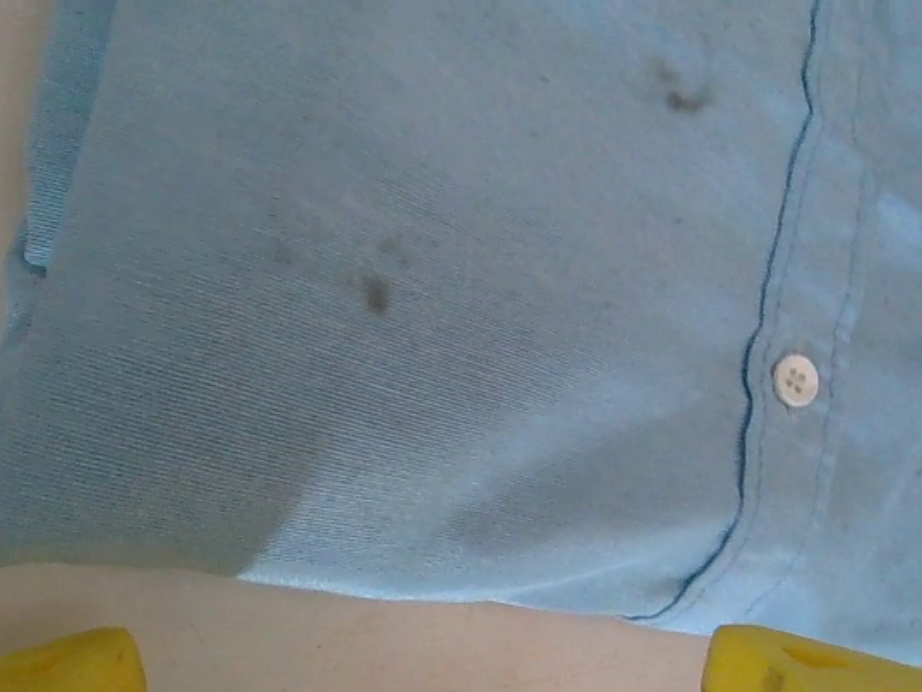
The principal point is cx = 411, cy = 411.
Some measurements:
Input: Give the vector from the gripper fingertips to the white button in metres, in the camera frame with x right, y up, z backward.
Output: (0.088, 0.043, -0.064)
